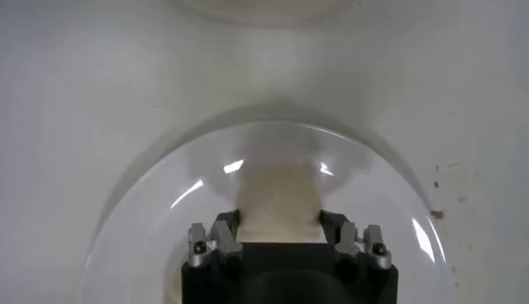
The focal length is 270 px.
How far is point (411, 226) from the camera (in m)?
0.252
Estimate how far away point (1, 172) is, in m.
0.230
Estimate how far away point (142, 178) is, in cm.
22.3
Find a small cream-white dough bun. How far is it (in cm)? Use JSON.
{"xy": [277, 202], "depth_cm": 24.4}
